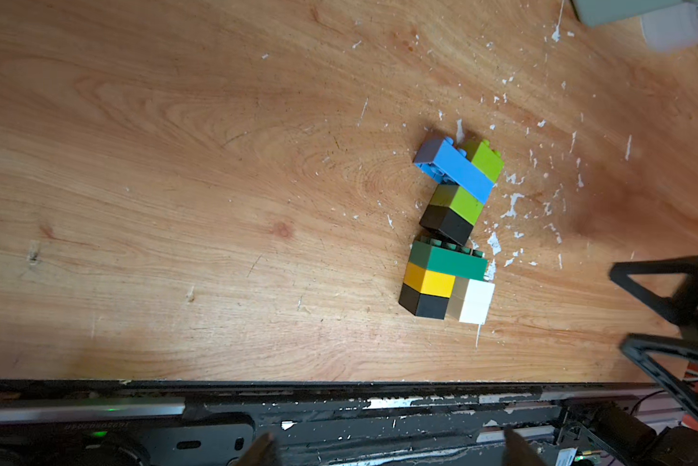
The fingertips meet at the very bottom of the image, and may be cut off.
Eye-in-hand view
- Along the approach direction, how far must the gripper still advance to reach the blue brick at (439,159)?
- Roughly 204 millimetres ahead of the tips.
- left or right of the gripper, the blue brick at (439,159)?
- Right, judging by the image.
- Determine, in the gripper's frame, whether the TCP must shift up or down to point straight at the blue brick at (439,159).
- Go up.
